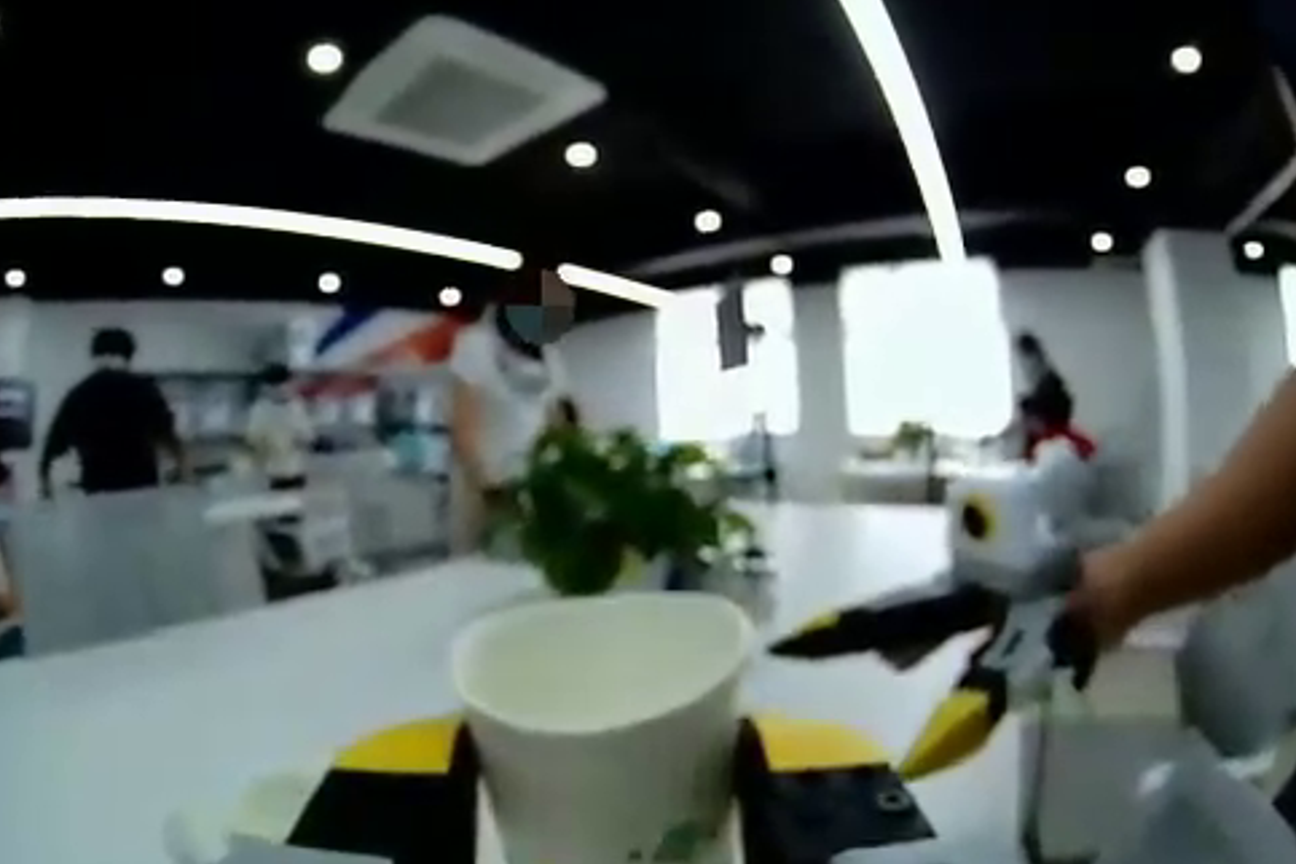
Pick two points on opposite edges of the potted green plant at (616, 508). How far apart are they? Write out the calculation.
Real span ≈ 33.4 cm
Edge pixels: (505, 508), (733, 508)
Span in pixels = 733 - 505 = 228 px
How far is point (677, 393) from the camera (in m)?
6.337
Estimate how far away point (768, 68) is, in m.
2.359
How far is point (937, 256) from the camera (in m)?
4.524
